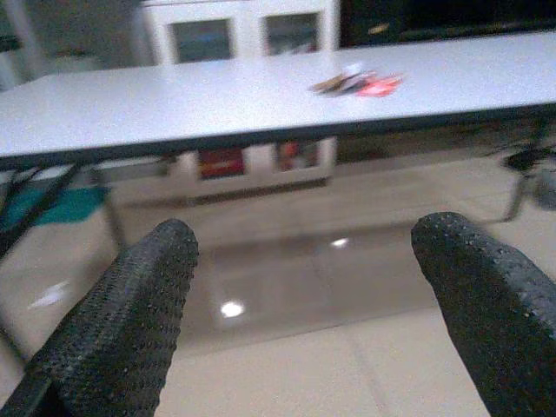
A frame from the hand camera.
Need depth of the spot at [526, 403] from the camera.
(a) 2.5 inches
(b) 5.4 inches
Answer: (a) 2.5 inches
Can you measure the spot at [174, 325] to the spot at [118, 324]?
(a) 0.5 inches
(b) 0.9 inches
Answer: (b) 0.9 inches
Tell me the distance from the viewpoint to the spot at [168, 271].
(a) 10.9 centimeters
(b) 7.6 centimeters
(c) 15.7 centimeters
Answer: (b) 7.6 centimeters
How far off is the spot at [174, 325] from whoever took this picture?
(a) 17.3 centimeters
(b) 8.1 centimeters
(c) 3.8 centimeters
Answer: (b) 8.1 centimeters
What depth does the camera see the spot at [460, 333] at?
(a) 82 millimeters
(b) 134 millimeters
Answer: (a) 82 millimeters
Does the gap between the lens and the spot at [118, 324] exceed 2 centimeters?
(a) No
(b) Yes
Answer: (b) Yes
